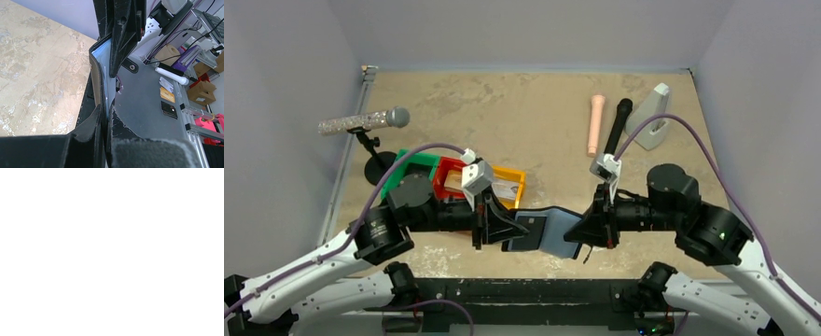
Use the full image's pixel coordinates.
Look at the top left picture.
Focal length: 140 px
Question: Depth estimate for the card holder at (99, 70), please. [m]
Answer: 0.124 m

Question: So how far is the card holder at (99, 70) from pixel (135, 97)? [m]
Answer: 0.505 m

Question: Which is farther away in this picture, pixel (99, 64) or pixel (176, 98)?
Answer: pixel (176, 98)

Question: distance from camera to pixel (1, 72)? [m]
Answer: 0.419 m

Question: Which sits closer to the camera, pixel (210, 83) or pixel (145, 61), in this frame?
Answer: pixel (145, 61)

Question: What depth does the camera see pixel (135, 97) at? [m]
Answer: 0.613 m

